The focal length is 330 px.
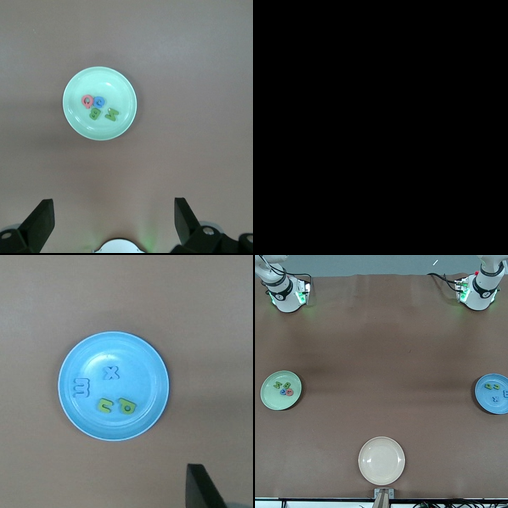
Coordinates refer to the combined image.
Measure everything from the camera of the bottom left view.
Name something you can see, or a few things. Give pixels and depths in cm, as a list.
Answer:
- blue plate (152,364): 60.6 cm

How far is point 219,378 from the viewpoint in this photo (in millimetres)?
622

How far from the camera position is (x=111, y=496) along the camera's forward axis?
65.0 centimetres

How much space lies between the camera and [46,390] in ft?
2.030

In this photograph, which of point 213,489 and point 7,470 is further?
point 7,470

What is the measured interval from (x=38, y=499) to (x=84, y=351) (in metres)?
0.303

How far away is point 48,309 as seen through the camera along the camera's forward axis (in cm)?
59.7

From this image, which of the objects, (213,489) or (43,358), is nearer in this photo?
(213,489)

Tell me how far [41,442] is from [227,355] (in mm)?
387

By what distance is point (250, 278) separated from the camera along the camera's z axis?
598 mm

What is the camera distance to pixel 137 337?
1.913ft

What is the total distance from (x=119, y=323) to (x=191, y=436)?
0.832 ft

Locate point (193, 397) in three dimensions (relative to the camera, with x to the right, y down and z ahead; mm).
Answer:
(124, 28, 626)

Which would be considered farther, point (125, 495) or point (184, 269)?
point (125, 495)

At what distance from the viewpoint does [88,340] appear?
58.6cm

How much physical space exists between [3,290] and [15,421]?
25.0 cm

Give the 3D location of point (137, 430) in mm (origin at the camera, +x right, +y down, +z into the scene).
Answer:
(20, 88, 609)

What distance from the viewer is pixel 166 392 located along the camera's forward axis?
23.59 inches
